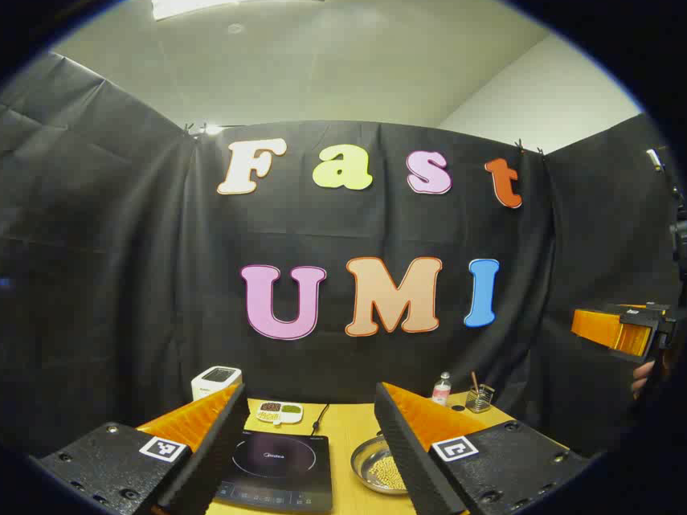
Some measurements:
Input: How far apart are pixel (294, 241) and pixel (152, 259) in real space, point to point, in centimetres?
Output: approx 53.5 cm
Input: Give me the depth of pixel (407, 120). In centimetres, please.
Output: The camera is 185.1 cm from pixel (407, 120).
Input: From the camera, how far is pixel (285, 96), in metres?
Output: It's about 1.595 m away.
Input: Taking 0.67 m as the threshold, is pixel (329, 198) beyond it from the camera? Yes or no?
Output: yes
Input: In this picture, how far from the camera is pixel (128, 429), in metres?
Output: About 0.049 m.
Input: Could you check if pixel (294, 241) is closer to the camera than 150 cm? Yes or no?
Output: yes
